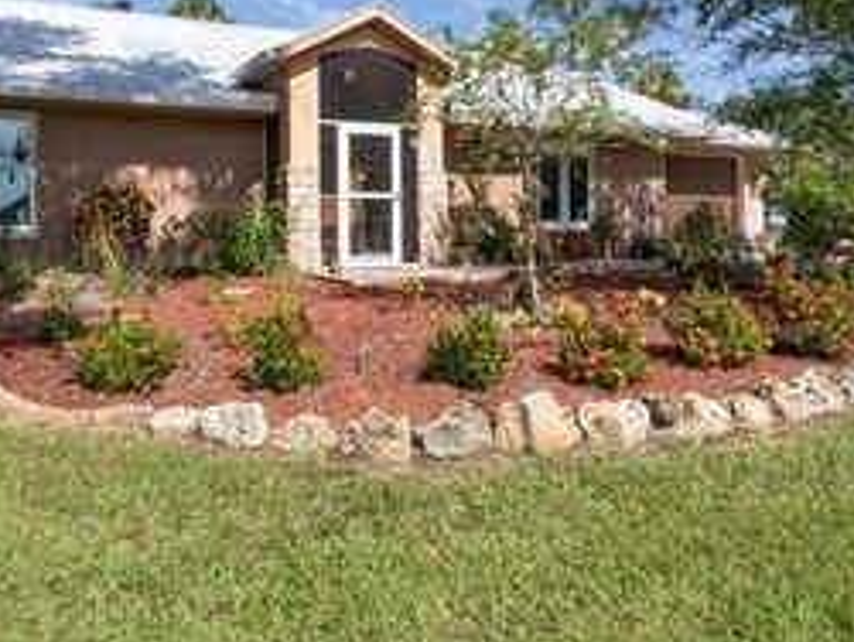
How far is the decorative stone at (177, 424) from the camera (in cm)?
589.5
